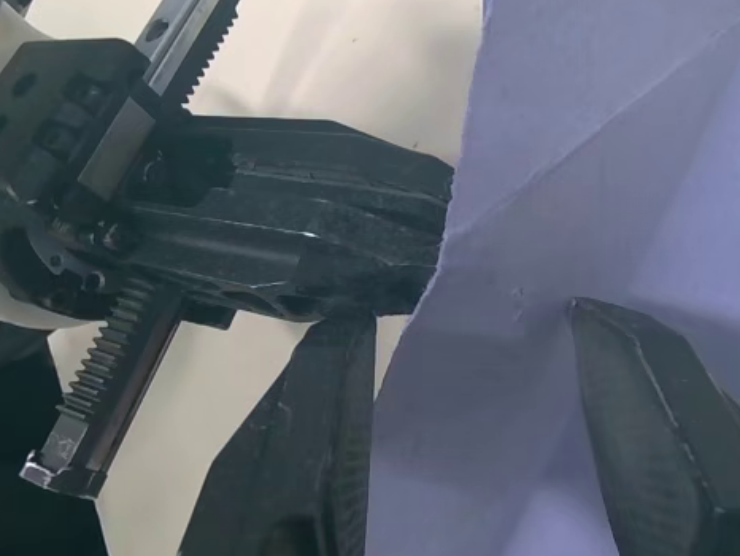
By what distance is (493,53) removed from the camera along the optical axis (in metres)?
0.08

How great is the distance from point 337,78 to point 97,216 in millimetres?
113

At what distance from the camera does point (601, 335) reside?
80 mm

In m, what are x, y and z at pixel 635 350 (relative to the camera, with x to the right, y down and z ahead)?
(0.032, 0.009, 0.073)

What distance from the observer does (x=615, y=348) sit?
0.08 m

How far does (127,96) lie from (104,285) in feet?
0.12

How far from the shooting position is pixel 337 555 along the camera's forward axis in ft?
0.21

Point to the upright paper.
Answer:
(662,148)

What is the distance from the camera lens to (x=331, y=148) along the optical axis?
0.10m

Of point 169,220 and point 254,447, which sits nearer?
point 254,447

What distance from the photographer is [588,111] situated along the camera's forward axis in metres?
0.09

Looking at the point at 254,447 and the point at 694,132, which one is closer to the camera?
the point at 254,447

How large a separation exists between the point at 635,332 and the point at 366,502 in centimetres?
4.0

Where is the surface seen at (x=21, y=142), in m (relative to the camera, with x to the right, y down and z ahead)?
(-0.059, -0.023, 0.110)

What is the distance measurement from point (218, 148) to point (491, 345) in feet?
0.20

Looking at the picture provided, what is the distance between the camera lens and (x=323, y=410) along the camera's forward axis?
0.07m

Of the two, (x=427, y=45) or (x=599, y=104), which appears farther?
(x=427, y=45)

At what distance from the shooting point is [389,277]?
0.09m
